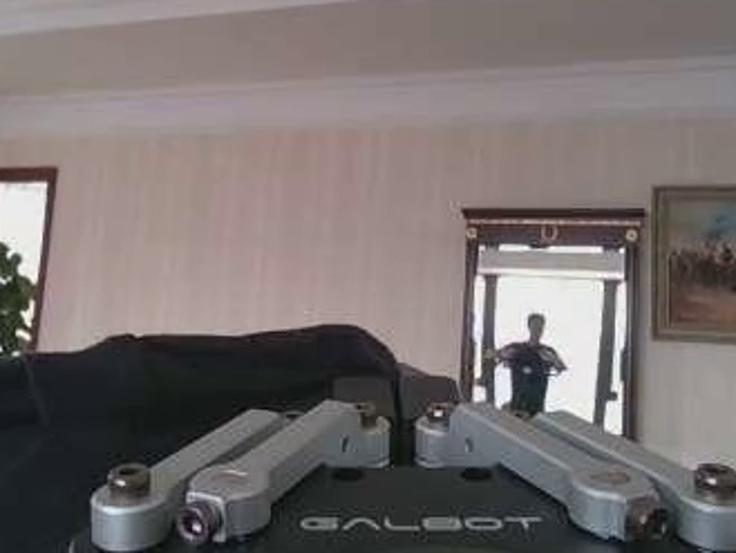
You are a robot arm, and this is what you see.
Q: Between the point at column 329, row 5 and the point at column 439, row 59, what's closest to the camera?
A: point at column 329, row 5
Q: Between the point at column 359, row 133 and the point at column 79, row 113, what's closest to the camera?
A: point at column 359, row 133
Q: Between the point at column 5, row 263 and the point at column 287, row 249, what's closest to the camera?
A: point at column 287, row 249
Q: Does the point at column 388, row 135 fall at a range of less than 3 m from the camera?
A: no
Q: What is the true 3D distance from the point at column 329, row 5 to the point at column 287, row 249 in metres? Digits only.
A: 1.37
